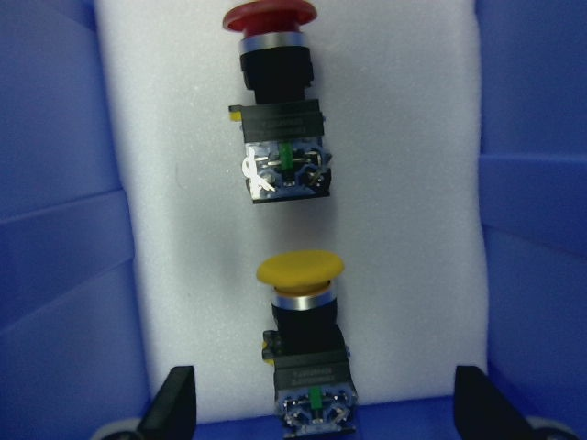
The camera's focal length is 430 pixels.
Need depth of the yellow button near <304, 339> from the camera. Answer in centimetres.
Around 18.3 centimetres.
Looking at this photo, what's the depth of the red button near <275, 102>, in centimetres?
Its depth is about 16.8 centimetres.
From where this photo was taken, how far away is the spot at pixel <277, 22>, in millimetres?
The spot at pixel <277, 22> sits about 162 millimetres away.
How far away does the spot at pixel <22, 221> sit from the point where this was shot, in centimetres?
Looks like 12.9 centimetres.
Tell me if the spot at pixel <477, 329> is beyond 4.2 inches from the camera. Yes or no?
Yes.
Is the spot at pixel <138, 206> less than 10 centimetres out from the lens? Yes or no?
No.
